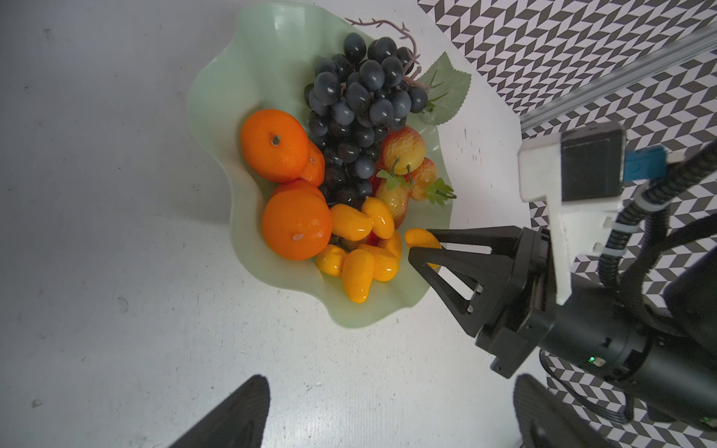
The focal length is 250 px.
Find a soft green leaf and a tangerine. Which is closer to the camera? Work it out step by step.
Soft green leaf: at (449, 83), depth ≈ 21.8 cm
Tangerine: at (272, 136), depth ≈ 15.3 cm
Depths: 15.3 < 21.8
Closer to the camera: tangerine
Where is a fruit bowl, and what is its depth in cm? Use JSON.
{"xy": [257, 75], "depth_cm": 16.3}
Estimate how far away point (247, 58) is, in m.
0.151
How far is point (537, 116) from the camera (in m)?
0.698
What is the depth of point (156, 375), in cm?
14.6
